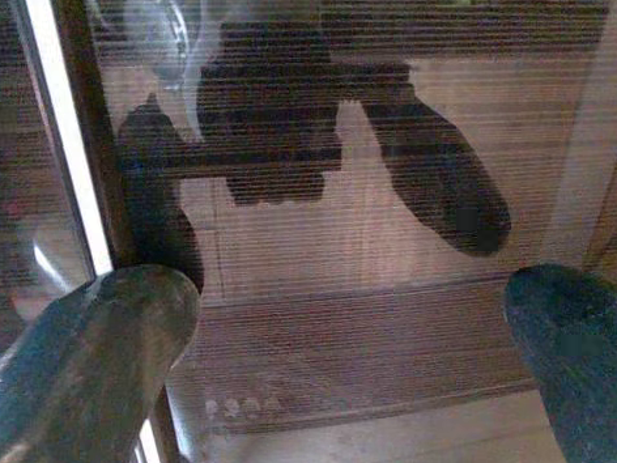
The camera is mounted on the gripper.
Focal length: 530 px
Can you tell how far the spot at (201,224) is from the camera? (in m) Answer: 0.100 metres
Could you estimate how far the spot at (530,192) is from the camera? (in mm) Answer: 108 millimetres
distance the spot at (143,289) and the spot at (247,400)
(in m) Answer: 0.060 metres
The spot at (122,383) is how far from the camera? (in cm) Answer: 6.8 centimetres
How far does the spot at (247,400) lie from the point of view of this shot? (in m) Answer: 0.132 metres
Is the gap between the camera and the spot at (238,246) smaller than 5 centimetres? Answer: No
